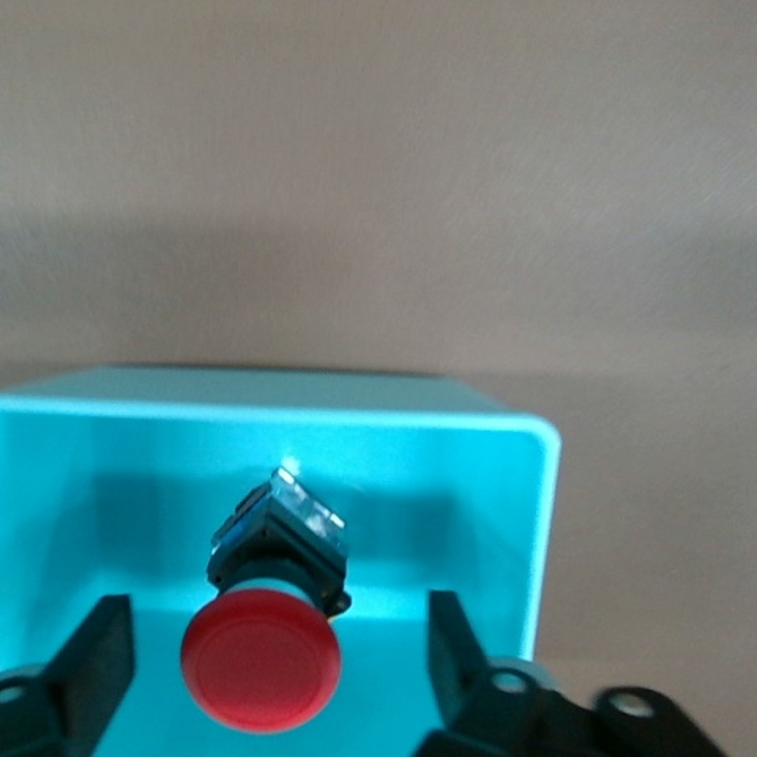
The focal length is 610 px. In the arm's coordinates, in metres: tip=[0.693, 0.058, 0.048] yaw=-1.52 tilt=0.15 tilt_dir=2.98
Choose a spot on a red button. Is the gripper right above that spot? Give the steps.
Red button: at (261, 653)
Where the gripper would land: (282, 616)
Offset right in the image ≈ -0.002 m
Offset up in the image ≈ 0.009 m (measured parallel to the ground, though from here the point appears below the landing spot)
Image right, in the arm's axes = (cos(yaw), sin(yaw)) = (cos(-1.52), sin(-1.52)) = (0.051, -0.999)
Image up, in the arm's axes = (-sin(yaw), cos(yaw)) = (0.999, 0.051)
Move = offset right × image right + offset up × image up = -0.002 × (0.051, -0.999) + 0.009 × (0.999, 0.051) = (0.009, 0.002) m
Target = tip + move = (0.693, 0.058) + (0.009, 0.002) = (0.702, 0.060) m
Length of the move = √(0.009² + 0.002²) = 0.009 m
Lined up (within 0.02 m)? 0.009 < 0.02, so yes
